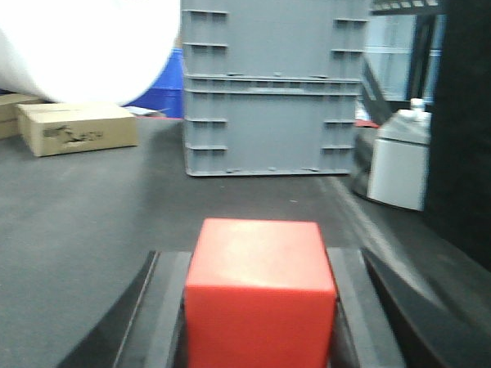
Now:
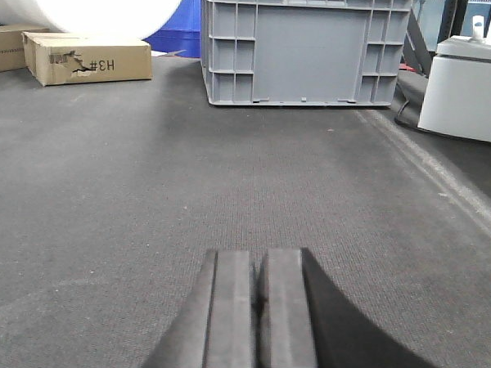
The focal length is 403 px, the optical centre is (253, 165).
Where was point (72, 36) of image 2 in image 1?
[63, 108]
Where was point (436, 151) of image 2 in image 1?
[381, 222]
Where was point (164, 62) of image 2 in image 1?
[149, 124]
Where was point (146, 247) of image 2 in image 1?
hidden
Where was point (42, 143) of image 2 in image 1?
[38, 224]
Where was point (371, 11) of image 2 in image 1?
[325, 96]
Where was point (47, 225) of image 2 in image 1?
[45, 311]
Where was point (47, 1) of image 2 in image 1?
[41, 76]
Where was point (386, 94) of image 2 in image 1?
[344, 163]
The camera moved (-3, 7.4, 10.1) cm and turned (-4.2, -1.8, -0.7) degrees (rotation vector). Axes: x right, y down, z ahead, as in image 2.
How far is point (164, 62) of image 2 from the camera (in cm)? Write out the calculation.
Same point in image 1: (149, 124)
Lens distortion: small
Without the rotation = (149, 124) rotated by (4.2, 1.8, 0.7) degrees = (162, 93)
Shift in y = 93 − 62 = 31 px
Pixels from centre = 93 − 165 = -72 px
Depth = (focal length × move down − pixels from centre × move ahead) / shift = (403 × 7.4 − (-72) × 10.1) / 31 = (2982.2 − (-727.2)) / 31 = 3709.4 / 31 = 119.7 cm
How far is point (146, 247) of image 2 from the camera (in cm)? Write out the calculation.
Same point in image 1: hidden, so can't triangulate
Depth ≈ 37.0 cm
